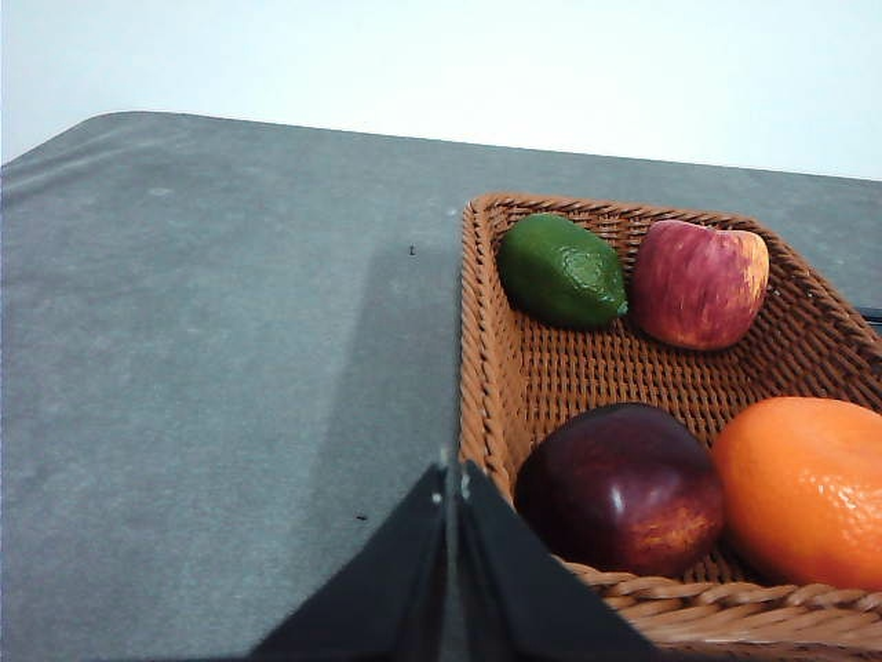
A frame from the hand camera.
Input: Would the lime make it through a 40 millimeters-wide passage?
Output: No.
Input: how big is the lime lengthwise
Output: Approximately 82 millimeters.
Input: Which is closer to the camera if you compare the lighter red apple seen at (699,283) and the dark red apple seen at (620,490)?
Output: The dark red apple.
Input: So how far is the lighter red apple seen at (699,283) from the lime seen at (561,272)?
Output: Approximately 71 millimeters.
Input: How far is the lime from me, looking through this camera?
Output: Approximately 344 millimeters.
